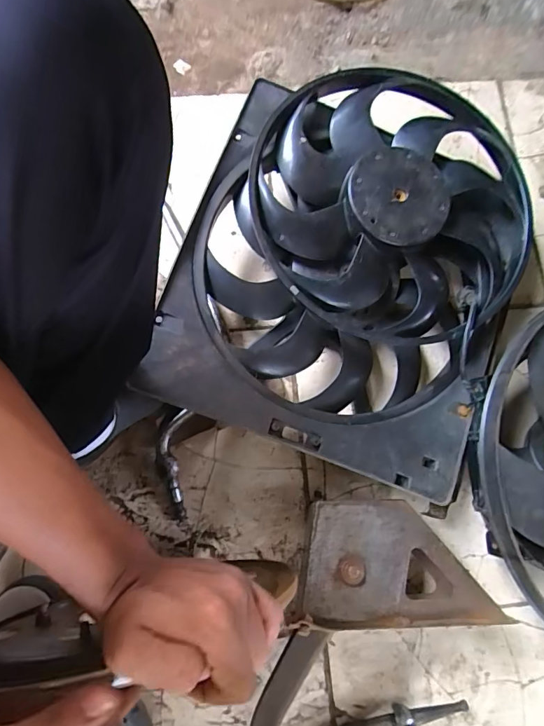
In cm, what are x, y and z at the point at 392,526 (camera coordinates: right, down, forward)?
(14.3, 19.4, 52.5)

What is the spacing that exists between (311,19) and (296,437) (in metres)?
0.638

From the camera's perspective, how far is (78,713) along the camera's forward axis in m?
0.250

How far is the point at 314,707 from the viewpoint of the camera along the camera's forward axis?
53.5 centimetres

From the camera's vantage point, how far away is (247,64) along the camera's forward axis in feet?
2.266

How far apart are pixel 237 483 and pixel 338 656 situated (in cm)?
24.4

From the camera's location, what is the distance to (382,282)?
563mm

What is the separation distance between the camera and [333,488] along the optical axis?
1.927ft

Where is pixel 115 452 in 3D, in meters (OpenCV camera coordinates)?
(-0.211, 0.120, 0.591)

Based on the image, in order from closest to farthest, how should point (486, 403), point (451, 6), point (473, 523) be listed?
point (486, 403) → point (473, 523) → point (451, 6)

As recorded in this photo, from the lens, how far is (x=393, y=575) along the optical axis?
1.658 feet

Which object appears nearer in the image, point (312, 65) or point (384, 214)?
point (384, 214)

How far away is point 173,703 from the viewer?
52.7 centimetres

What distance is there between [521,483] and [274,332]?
341 mm

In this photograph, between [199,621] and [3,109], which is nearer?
[3,109]

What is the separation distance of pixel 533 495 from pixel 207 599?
15.19 inches

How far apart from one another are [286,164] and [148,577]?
19.25 inches

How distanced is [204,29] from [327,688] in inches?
37.75

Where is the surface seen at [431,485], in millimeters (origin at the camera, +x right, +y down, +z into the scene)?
(194, 149, 540)

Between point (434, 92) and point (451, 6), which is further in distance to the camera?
point (451, 6)

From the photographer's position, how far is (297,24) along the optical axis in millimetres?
688

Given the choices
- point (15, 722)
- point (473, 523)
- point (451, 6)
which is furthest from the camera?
point (451, 6)

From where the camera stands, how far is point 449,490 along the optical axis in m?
0.540
